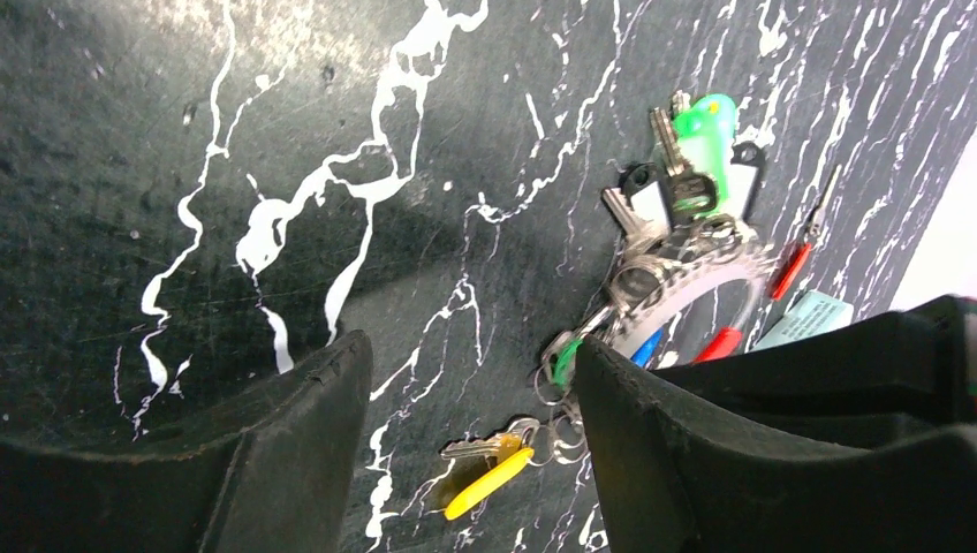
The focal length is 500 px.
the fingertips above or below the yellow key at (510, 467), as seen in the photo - Above.
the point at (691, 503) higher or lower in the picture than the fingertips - Lower.
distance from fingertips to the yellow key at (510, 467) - 98 mm.
